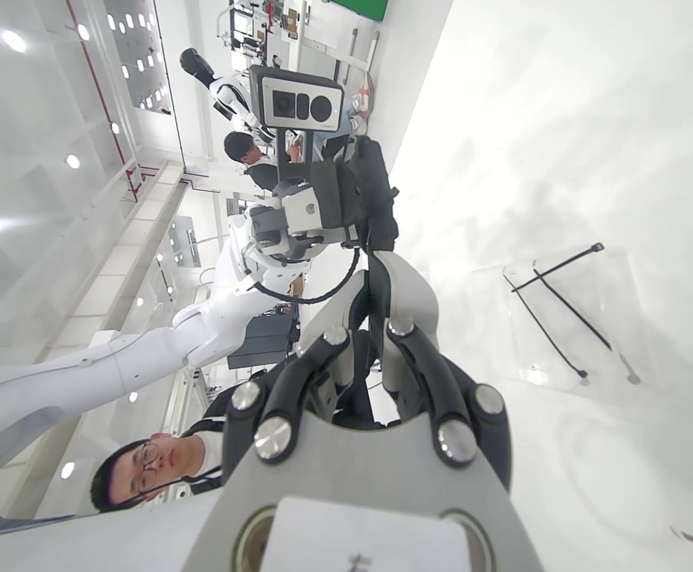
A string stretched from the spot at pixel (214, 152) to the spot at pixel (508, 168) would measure 750 cm.
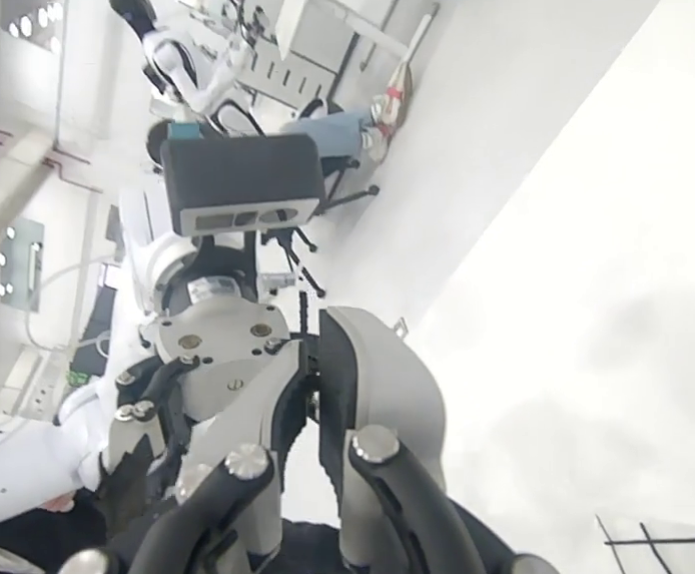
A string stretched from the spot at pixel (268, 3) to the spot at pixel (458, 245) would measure 227 cm.
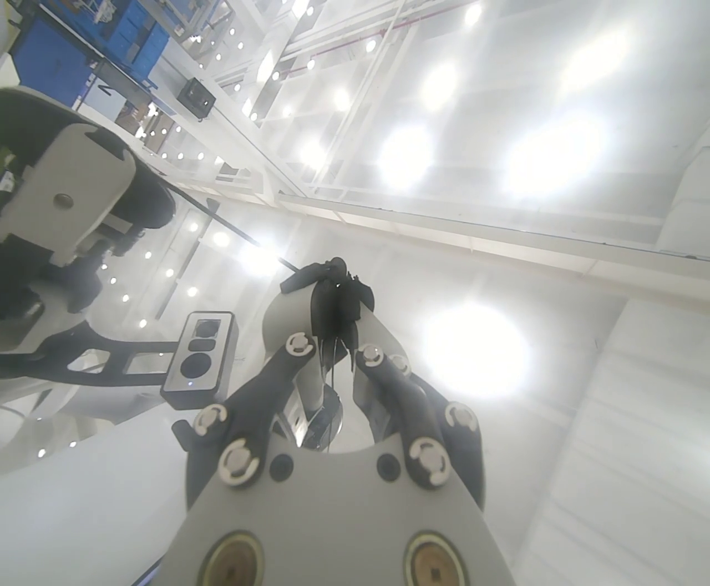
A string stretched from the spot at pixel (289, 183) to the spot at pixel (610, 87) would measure 353 cm.
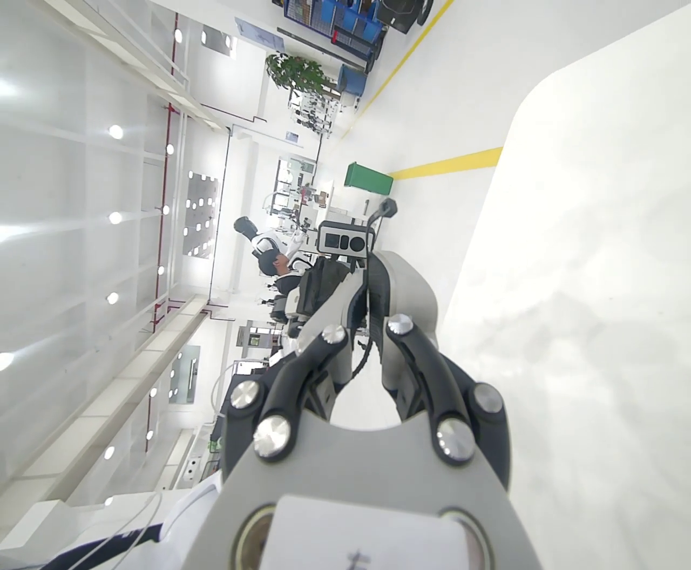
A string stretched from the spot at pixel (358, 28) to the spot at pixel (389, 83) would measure 160 cm.
